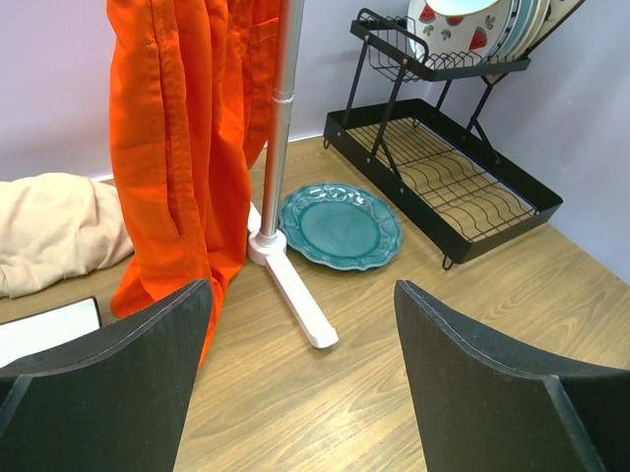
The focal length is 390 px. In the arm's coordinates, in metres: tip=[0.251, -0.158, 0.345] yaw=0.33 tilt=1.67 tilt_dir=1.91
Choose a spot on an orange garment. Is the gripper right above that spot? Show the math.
Orange garment: at (193, 64)
Spot straight below the gripper: below the image
Gap right in the image: about -0.075 m
Gap up in the image: about 0.156 m
Image right, in the arm's axes = (cos(yaw), sin(yaw)) = (cos(0.33), sin(0.33)) = (0.946, 0.324)
Image up, in the arm's axes = (-sin(yaw), cos(yaw)) = (-0.324, 0.946)
Move = gap right * image right + gap up * image up = -0.075 * (0.946, 0.324) + 0.156 * (-0.324, 0.946) = (-0.121, 0.123) m
Target = tip + move = (0.251, -0.158) + (-0.121, 0.123) = (0.130, -0.035) m
Distance to move = sqrt((-0.121)^2 + 0.123^2) = 0.173 m
Lined up (within 0.02 m)? 0.173 >= 0.02, so no
